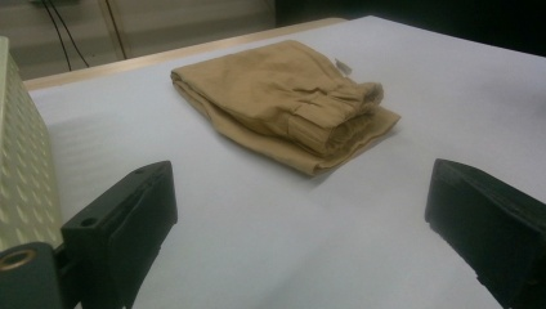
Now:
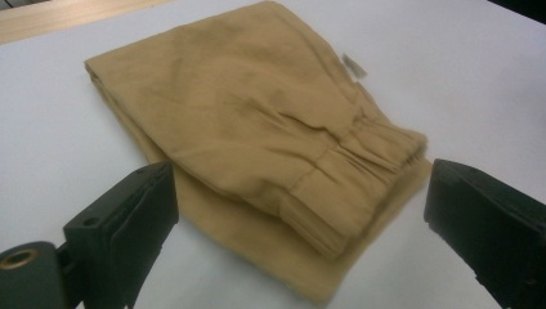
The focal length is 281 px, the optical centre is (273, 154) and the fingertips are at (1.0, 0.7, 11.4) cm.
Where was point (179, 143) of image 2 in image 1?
[227, 101]
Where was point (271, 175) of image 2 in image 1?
[282, 105]
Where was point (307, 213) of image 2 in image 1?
[303, 122]
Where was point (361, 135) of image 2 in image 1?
[340, 90]
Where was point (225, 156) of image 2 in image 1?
[255, 104]
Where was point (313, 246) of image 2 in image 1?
[308, 144]
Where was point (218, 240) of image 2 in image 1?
[249, 148]
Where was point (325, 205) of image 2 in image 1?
[313, 115]
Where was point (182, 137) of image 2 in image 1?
[228, 99]
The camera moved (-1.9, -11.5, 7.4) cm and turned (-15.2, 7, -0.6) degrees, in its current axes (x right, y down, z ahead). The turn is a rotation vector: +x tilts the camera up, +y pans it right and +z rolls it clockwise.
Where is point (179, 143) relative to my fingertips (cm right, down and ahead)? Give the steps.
Same point in image 1: (227, 101)
Lens distortion: small
Corrected for the turn = (227, 101) rotated by (15.2, -7, 0.6) degrees = (186, 14)
Parallax in y = 14 - 143 = -129 px
Pixels from centre = 14 - 154 = -140 px
Depth = (focal length × move down - pixels from centre × move ahead) / parallax = (281 × (-11.5) - (-140) × 7.4) / (-129) = (-3231.5 - (-1036)) / (-129) = -2195.5 / (-129) = 17.0 cm
Right of the camera = (x - centre x) × depth / focal length = (179 - 273) × 17.0 / 281 = -5.7 cm
Down from the camera = (y - centre y) × depth / focal length = (143 - 154) × 17.0 / 281 = -0.7 cm
Offset = (right, down, depth) - fingertips = (-5.7, -0.7, 17.0) - (1.0, 0.7, 11.4) = (-6.7, -1.4, 5.6) cm
Is that point where the fingertips would close? no
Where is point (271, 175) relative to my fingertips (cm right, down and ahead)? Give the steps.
Same point in image 1: (282, 105)
Lens distortion: small
Corrected for the turn = (282, 105) rotated by (15.2, -7, 0.6) degrees = (248, 22)
Parallax in y = 22 - 175 = -153 px
Pixels from centre = 22 - 154 = -132 px
Depth = (focal length × move down - pixels from centre × move ahead) / parallax = (281 × (-11.5) - (-132) × 7.4) / (-153) = (-3231.5 - (-976.8)) / (-153) = -2254.7 / (-153) = 14.7 cm
Right of the camera = (x - centre x) × depth / focal length = (271 - 273) × 14.7 / 281 = -0.1 cm
Down from the camera = (y - centre y) × depth / focal length = (175 - 154) × 14.7 / 281 = 1.1 cm
Offset = (right, down, depth) - fingertips = (-0.1, 1.1, 14.7) - (1.0, 0.7, 11.4) = (-1.1, 0.4, 3.3) cm
Is that point where the fingertips would close? no
